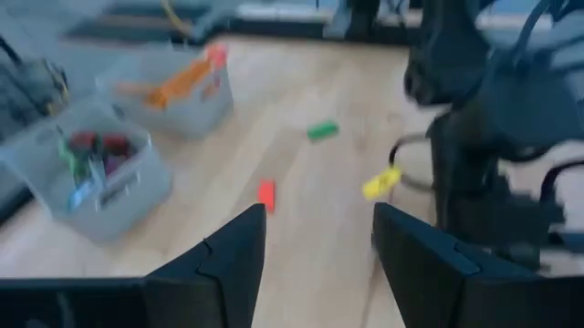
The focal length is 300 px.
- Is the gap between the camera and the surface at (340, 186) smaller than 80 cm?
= yes
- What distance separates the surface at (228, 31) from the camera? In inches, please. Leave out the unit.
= 29.1
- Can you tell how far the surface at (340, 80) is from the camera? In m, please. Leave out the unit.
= 0.556
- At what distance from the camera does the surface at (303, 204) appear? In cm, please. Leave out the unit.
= 37.8
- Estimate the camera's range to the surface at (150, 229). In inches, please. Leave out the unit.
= 14.8
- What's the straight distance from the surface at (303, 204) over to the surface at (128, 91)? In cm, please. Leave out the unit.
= 37.9
